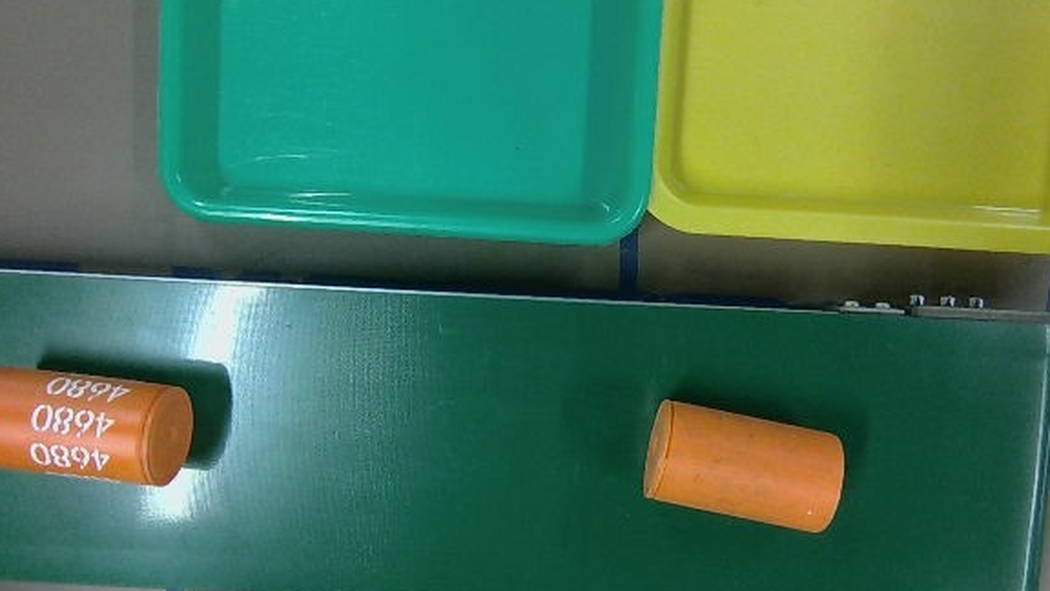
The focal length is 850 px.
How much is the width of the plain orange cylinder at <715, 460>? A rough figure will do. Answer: Approximately 5 centimetres.
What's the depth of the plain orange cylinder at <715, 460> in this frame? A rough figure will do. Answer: Approximately 38 centimetres.
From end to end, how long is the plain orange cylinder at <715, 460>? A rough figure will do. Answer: Approximately 9 centimetres.
